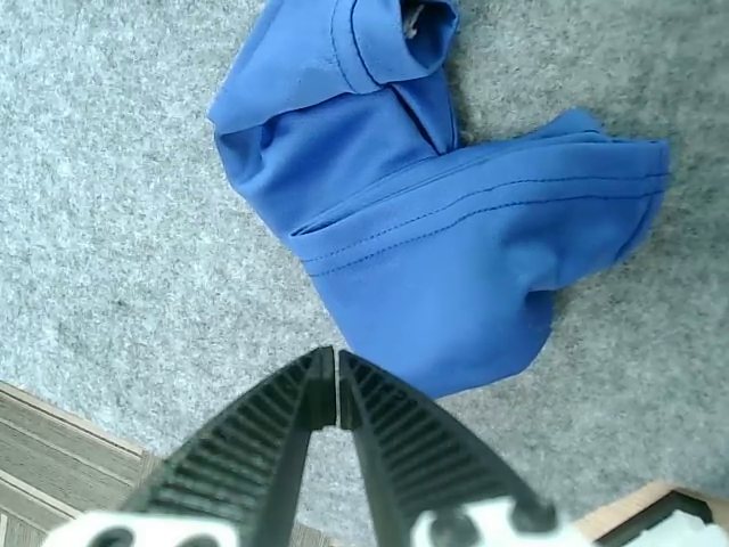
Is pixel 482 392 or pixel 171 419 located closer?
pixel 482 392

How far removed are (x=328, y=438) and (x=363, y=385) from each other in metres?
0.151

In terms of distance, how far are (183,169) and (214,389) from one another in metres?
0.115

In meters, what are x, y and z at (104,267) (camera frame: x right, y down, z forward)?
(-0.141, -0.004, 0.283)

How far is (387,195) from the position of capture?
193 millimetres

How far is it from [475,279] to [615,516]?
13.4cm

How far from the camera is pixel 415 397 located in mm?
111

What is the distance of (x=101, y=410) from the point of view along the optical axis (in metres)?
0.297

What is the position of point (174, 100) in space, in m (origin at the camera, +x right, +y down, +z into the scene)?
(-0.094, -0.087, 0.258)

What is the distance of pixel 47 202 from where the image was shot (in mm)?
289

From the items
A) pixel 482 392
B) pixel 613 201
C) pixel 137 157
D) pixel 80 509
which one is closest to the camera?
pixel 613 201

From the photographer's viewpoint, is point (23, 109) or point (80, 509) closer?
point (23, 109)

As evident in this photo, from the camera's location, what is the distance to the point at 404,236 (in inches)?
7.50

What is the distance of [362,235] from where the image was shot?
194mm

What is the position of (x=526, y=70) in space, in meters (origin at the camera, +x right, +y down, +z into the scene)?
(0.067, -0.082, 0.208)

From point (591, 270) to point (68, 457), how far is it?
4.397 feet

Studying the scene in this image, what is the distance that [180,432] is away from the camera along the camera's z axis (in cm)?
28.3

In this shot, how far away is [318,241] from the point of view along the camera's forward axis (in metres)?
0.196

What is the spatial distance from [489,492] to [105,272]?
260 millimetres

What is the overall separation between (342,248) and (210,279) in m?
0.099

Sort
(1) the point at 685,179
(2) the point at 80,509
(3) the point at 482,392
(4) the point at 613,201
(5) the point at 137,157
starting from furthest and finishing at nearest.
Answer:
1. (2) the point at 80,509
2. (5) the point at 137,157
3. (3) the point at 482,392
4. (1) the point at 685,179
5. (4) the point at 613,201

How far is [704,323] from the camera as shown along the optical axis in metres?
0.201

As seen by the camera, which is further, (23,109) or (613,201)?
(23,109)
